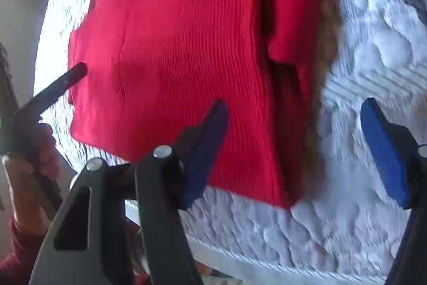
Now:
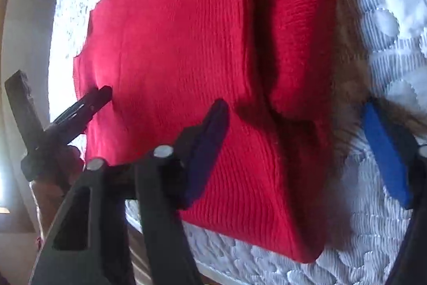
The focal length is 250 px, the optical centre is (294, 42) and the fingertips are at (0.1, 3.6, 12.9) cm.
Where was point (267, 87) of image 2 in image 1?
[266, 45]
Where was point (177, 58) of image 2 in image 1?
[186, 30]
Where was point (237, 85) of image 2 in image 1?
[242, 43]
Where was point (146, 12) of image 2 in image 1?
out of view
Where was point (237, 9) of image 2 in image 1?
out of view
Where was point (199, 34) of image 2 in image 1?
[211, 10]
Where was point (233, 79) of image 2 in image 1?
[239, 40]
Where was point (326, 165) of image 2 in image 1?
[306, 116]
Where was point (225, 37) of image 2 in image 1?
[235, 10]
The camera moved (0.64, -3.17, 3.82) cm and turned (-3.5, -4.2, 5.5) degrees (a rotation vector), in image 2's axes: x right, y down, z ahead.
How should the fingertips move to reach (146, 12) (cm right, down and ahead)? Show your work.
Same point in image 1: out of view, so can't triangulate
Depth ≈ 21.5 cm
Right of the camera ≈ -14.7 cm
Down from the camera ≈ -2.9 cm
From the fingertips = (right, down, depth) - fingertips = (-14.7, -2.9, 21.5) - (0.1, 3.6, 12.9) = (-14.8, -6.5, 8.6) cm
Between the fingers? no
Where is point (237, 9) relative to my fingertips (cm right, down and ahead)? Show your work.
Same point in image 1: out of view, so can't triangulate
Depth ≈ 12.9 cm
Right of the camera = (x - centre x) · depth / focal length = (237 - 294) · 12.9 / 250 = -2.9 cm
Down from the camera = (y - centre y) · depth / focal length = (9 - 42) · 12.9 / 250 = -1.7 cm
From the fingertips = (right, down, depth) - fingertips = (-2.9, -1.7, 12.9) - (0.1, 3.6, 12.9) = (-3.0, -5.3, 0.0) cm
Between the fingers? no
